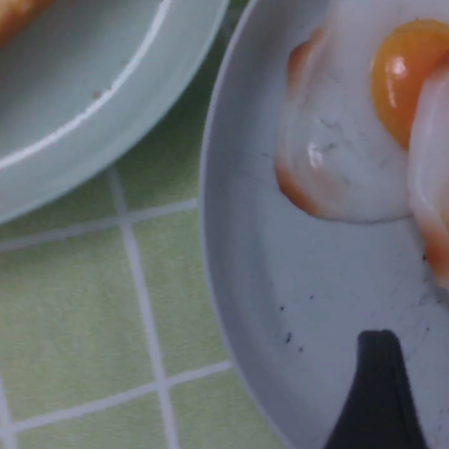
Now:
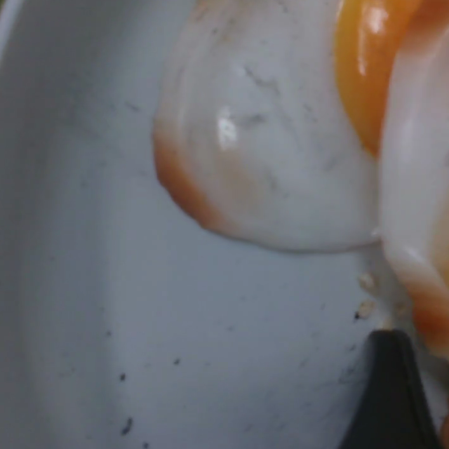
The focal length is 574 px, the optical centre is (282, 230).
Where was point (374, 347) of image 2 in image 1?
on the gripper
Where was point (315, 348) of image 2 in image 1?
[374, 289]
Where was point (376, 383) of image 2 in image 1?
on the gripper
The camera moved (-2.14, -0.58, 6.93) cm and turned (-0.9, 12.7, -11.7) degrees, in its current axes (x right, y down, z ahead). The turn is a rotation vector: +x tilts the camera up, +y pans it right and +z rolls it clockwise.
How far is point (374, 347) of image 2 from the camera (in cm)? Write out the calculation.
Same point in image 1: it moves with the camera, so can't triangulate
Estimated depth ≈ 10.8 cm
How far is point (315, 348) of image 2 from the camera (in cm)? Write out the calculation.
Same point in image 1: (374, 289)
Lens distortion: small
Without the rotation = (374, 289) rotated by (0.9, -12.7, 11.7) degrees = (234, 284)
Disparity in x = 234 − 315 = -81 px
Pixels from centre = 234 − 282 = -48 px
Depth = (focal length × move right − pixels from centre × move ahead) / disparity = (574 × (-2.14) − (-48) × 6.93) / (-81) = (-1228.36 − (-332.64)) / (-81) = -895.72 / (-81) = 11.1 cm
